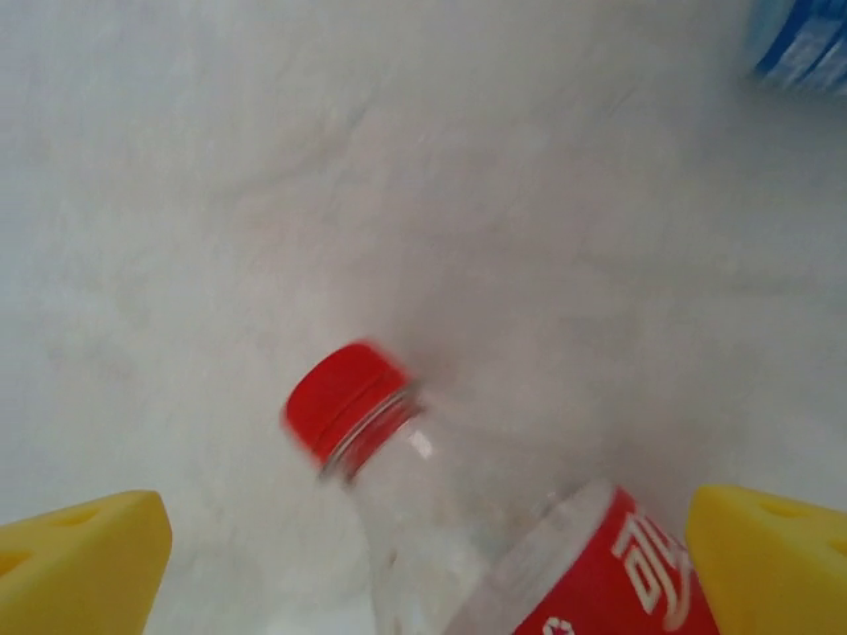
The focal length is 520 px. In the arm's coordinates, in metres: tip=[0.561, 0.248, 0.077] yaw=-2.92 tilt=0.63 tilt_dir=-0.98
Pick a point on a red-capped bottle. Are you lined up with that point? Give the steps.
Red-capped bottle: pixel (463, 528)
Going straight down, the gripper lands at: (476, 467)
Gap right in the picture ≈ -0.005 m
Gap up in the picture ≈ -0.017 m
Picture right, in the arm's axes = (cos(yaw), sin(yaw)) = (cos(-2.92), sin(-2.92)) = (-0.976, -0.220)
Picture up, in the arm's axes = (-sin(yaw), cos(yaw)) = (0.220, -0.976)
Move = gap right × picture right + gap up × picture up = -0.005 × (-0.976, -0.220) + (-0.017) × (0.220, -0.976) = (0.001, 0.018) m
New position = tip + move = (0.561, 0.248) + (0.001, 0.018) = (0.562, 0.266) m
Length of the move = √(0.001² + 0.018²) = 0.018 m
Lined up (within 0.02 m)? 0.018 < 0.02, so yes
